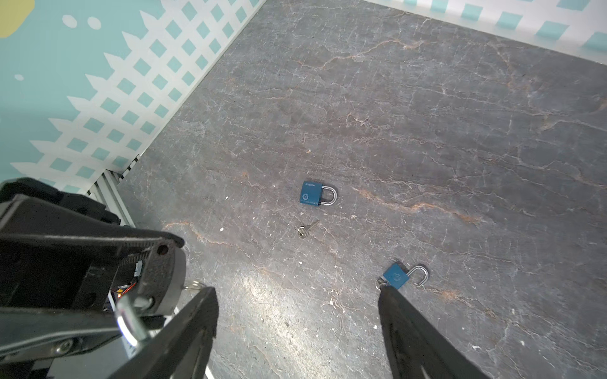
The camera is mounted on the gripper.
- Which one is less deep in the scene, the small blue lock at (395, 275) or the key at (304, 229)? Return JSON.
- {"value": "small blue lock"}
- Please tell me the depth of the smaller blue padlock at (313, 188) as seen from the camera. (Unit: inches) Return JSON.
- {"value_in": 14.4}
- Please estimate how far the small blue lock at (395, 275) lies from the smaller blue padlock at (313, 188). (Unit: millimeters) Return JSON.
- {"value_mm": 171}
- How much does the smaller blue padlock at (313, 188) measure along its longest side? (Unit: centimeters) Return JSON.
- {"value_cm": 6.2}
